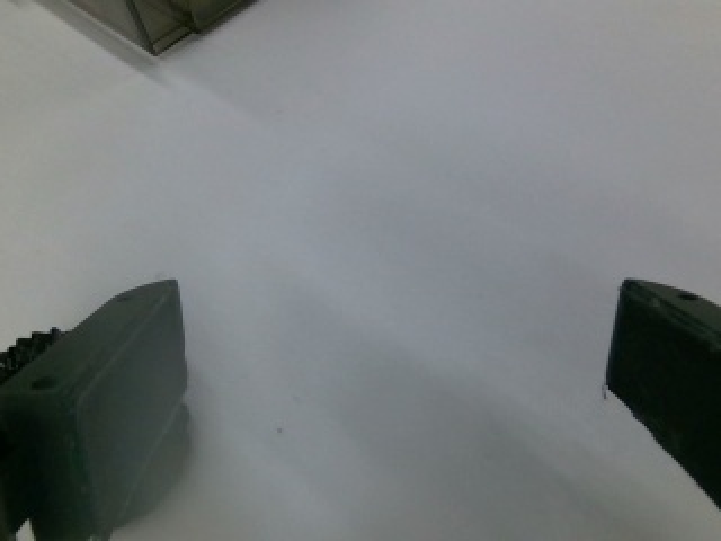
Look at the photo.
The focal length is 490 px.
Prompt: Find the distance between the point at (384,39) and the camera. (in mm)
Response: 211 mm

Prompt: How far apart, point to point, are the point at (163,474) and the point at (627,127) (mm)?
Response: 193 mm

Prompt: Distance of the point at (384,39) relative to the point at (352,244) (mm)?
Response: 105 mm

